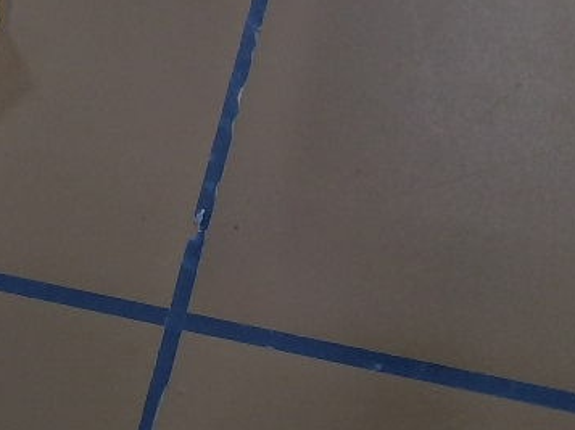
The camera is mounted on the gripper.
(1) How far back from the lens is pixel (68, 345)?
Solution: 407 mm
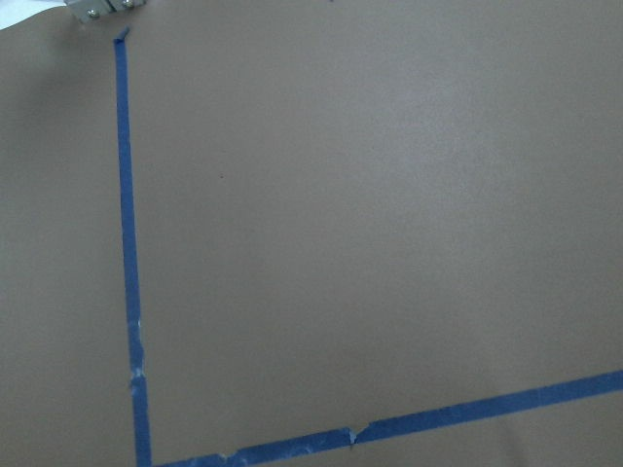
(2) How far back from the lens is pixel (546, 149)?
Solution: 297 mm
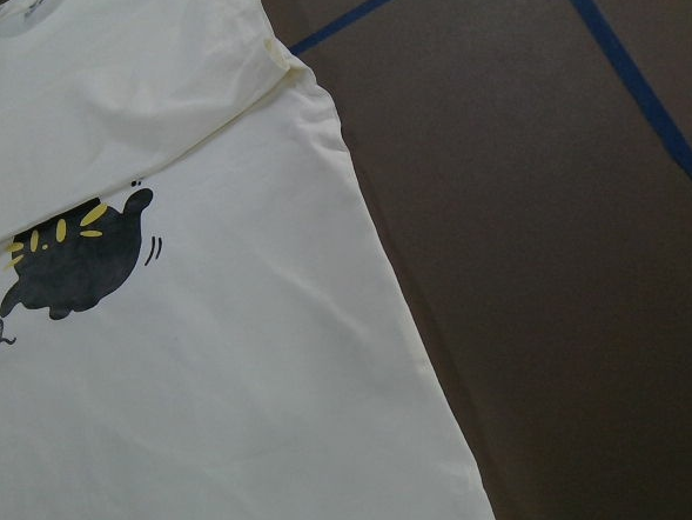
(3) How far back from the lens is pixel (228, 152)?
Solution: 384 mm
